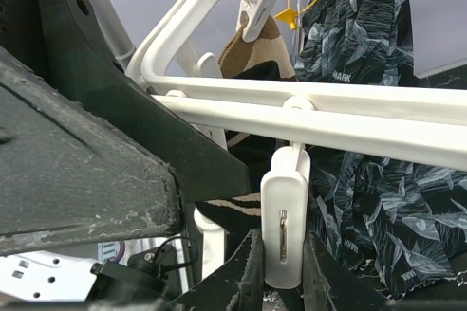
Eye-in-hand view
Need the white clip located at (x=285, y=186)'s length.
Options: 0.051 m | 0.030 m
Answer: 0.051 m
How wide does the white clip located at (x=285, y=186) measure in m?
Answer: 0.015 m
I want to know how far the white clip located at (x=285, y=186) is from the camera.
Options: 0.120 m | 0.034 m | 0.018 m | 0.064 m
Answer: 0.120 m
